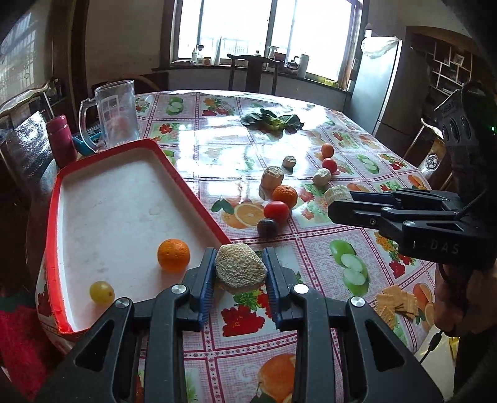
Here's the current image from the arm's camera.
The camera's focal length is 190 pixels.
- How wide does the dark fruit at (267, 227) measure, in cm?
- Roughly 2.6 cm
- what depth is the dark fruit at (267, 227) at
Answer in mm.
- Roughly 219 mm
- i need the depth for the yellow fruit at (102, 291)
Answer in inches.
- Roughly 5.2 in
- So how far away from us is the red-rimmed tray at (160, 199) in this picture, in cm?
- Roughly 25.6 cm
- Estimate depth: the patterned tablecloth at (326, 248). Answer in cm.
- Roughly 22.9 cm
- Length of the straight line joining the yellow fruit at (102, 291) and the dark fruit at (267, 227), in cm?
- Roughly 19.2 cm
